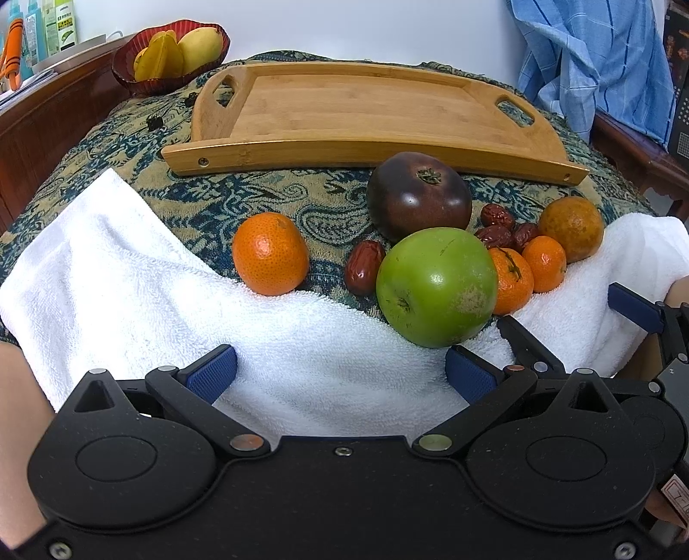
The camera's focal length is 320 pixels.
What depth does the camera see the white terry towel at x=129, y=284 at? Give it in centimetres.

Roughly 14.6 cm.

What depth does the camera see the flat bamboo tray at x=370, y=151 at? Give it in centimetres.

Roughly 22.4 cm.

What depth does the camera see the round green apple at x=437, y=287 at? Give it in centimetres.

Roughly 13.0 cm.

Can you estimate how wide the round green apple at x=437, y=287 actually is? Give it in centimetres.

It's about 5.8 cm across.

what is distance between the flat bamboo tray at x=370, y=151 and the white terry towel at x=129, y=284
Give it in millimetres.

Estimated: 183 mm.

